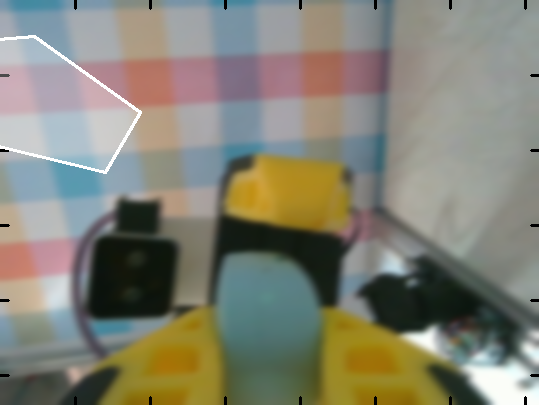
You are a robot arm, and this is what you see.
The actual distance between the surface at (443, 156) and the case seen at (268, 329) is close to 52.0 centimetres.
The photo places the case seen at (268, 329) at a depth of 7.8 centimetres.
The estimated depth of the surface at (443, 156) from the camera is 50.8 centimetres.
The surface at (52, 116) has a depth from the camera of 64.0 centimetres.
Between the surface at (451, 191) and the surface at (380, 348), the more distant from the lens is the surface at (451, 191).
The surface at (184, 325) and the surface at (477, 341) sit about 50.8 centimetres from each other.
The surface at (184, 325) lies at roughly 8.1 centimetres from the camera.
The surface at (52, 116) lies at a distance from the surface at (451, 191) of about 72.6 centimetres.
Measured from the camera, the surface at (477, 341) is 44.9 centimetres away.
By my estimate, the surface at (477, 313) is 45.1 centimetres from the camera.
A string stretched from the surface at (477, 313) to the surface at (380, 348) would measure 48.1 centimetres.
